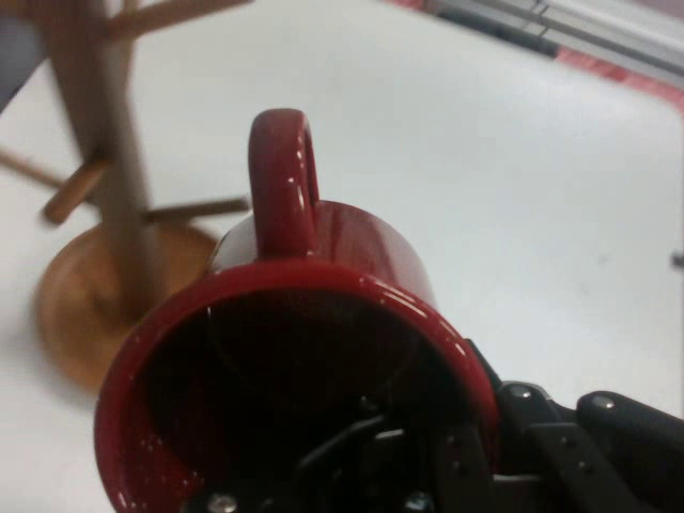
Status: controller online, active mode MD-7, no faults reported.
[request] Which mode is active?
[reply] MD-7
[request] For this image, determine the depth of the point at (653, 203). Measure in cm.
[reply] The camera is separated from the point at (653, 203) by 62.9 cm.
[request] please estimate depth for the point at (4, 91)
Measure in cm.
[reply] The point at (4, 91) lies at roughly 77.7 cm from the camera.
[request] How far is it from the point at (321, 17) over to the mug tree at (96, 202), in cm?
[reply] From the point at (321, 17) to the mug tree at (96, 202) it is 43.5 cm.
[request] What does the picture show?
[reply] It shows a close view of a red mug at a black gripper, with a wooden peg stand on a white table behind it.
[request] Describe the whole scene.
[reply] A red mug with a dark interior is right in front of the camera, next to black gripper parts with metal screws. To the left, a wooden stand with pegs and a round base rests on a white surface. Some red and metallic parts are blurred along the far edge.
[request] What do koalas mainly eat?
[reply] Eucalyptus leaves
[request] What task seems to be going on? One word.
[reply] Hanging
